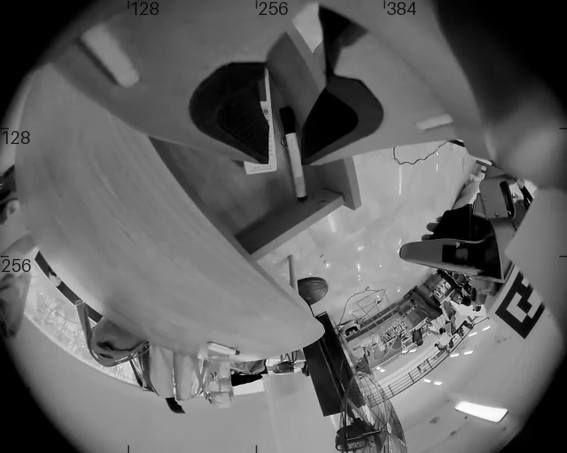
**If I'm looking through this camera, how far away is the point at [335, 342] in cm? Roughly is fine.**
105 cm

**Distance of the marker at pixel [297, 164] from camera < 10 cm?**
no

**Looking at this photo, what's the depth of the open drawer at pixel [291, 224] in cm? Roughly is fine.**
19 cm

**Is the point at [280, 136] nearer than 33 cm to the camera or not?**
yes

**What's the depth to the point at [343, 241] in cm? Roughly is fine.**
80 cm

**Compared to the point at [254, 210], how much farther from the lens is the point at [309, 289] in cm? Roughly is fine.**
71 cm

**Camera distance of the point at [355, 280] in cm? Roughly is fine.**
111 cm

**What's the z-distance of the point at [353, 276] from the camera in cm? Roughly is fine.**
106 cm

